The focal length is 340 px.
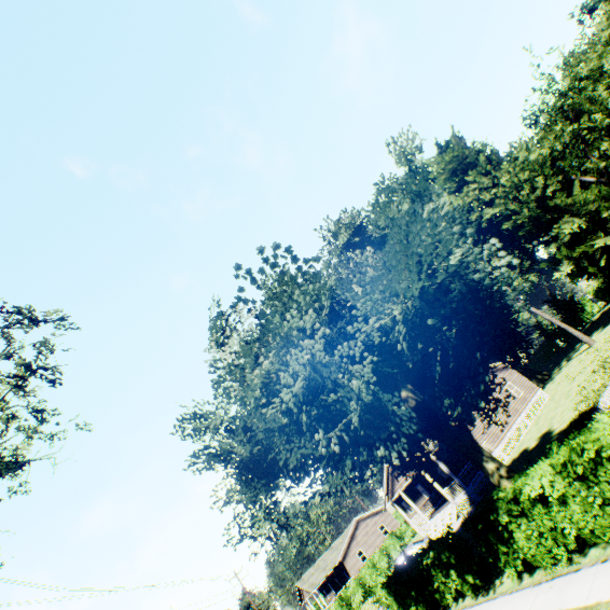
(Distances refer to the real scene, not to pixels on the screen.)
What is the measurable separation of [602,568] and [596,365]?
22406 millimetres

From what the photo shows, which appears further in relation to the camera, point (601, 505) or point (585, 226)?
point (585, 226)

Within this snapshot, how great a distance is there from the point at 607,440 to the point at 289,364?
24.5ft

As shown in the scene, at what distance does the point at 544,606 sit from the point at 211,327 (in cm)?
1294

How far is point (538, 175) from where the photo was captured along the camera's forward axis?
33.3 m

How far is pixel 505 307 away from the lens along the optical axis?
28.5 ft

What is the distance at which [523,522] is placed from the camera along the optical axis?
31.2 ft

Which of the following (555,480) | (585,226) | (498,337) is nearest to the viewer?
(555,480)

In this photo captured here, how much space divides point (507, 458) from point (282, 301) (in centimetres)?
2621

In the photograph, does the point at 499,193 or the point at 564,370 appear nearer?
the point at 499,193

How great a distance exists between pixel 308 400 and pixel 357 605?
126 feet

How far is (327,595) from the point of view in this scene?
188 ft

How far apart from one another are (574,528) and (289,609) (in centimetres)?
8822

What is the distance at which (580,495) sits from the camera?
320 inches

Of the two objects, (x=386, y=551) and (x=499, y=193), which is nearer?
(x=499, y=193)

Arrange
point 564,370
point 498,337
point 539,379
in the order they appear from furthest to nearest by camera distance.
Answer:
point 539,379 → point 564,370 → point 498,337

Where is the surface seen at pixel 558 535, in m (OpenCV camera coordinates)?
(6.67, 6.06, 8.59)

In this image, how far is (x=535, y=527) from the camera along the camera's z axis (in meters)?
9.28

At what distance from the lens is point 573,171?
3241 centimetres

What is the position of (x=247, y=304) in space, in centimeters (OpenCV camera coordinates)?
(-214, 0, 1302)

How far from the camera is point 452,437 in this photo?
40.8ft

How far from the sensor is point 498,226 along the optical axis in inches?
1643

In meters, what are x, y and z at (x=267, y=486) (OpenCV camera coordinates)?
(-1.29, 6.37, 11.93)
